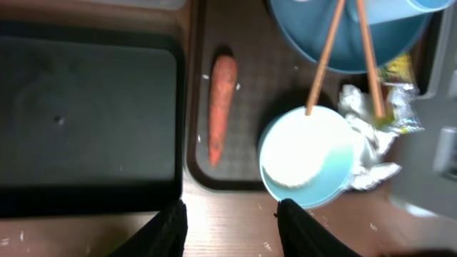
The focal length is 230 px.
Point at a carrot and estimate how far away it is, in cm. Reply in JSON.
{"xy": [224, 68], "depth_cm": 24.9}
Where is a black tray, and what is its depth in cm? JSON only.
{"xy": [93, 90], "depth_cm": 25.0}
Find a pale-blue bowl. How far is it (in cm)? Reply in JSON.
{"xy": [303, 17], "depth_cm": 27.5}
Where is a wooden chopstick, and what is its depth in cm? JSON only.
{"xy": [313, 97], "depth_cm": 23.3}
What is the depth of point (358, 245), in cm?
36.0
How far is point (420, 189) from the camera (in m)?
0.308
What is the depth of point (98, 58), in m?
0.246
